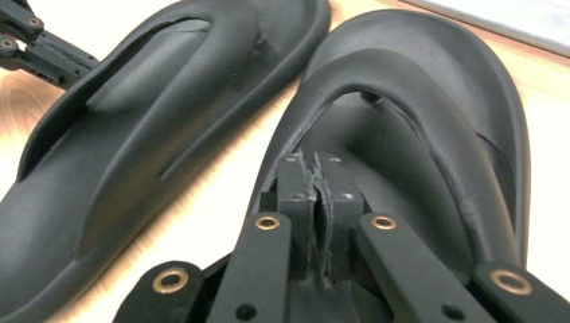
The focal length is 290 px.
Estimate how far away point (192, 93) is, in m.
0.145
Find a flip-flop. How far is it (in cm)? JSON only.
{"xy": [137, 127], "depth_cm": 14.1}
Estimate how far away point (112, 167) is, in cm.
14.1
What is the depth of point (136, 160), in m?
0.145
